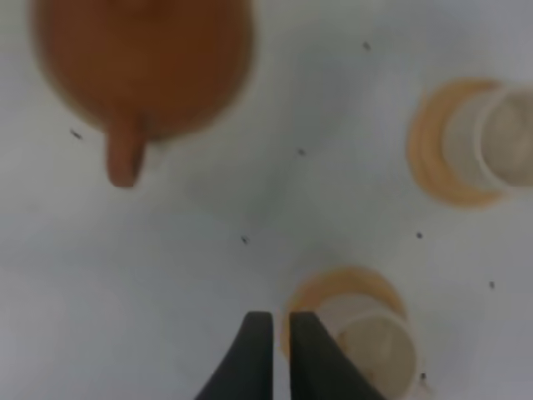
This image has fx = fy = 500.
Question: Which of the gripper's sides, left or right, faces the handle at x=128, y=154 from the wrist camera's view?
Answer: left

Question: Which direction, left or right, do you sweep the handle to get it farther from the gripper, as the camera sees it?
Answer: left

